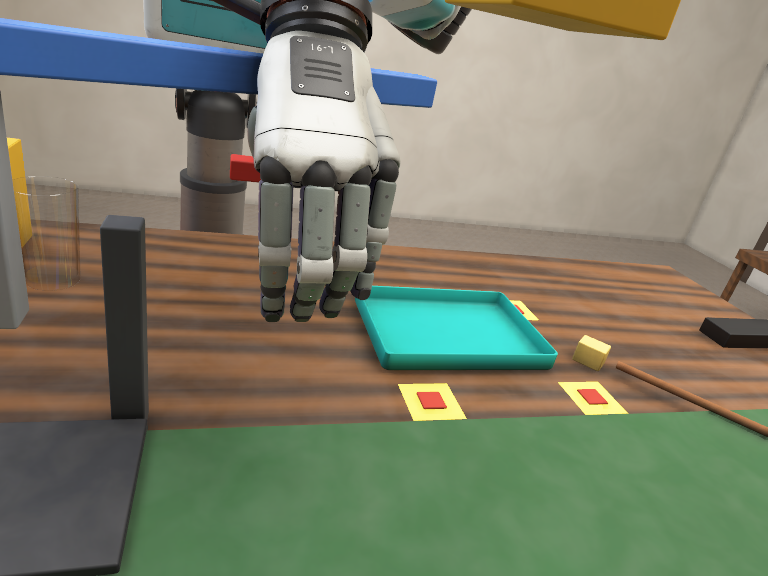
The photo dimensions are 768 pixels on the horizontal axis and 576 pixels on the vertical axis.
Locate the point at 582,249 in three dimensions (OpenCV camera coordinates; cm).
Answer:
(136.9, -26.6, 361.9)

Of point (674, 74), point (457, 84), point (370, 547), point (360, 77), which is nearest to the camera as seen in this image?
point (360, 77)

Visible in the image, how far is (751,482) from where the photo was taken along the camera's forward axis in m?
0.502

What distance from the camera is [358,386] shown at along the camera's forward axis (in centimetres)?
54.2

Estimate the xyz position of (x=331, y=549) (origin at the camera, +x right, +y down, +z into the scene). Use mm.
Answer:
(-36, 178, 358)

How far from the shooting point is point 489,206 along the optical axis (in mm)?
3644

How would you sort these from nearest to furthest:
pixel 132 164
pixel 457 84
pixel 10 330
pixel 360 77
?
pixel 360 77 → pixel 10 330 → pixel 132 164 → pixel 457 84

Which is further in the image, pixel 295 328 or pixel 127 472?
pixel 295 328

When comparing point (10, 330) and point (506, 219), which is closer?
point (10, 330)

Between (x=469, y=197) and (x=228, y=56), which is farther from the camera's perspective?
(x=469, y=197)

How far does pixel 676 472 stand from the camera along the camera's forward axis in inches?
19.50

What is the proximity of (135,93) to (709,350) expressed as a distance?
292.5 centimetres

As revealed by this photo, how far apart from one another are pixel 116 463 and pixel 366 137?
0.296 meters

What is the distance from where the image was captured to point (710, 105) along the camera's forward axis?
3704 millimetres

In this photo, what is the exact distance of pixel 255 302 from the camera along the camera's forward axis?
0.656 m

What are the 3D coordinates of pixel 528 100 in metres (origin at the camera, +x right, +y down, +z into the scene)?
(0.923, -1.198, 3.350)

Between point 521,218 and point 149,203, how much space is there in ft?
8.001

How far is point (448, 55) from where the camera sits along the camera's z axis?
121.86 inches

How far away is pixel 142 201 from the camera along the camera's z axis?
2937 mm

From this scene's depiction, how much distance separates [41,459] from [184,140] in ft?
9.488

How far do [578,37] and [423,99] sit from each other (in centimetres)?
336.3

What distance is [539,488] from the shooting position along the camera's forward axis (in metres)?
0.444

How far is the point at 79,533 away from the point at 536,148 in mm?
3590
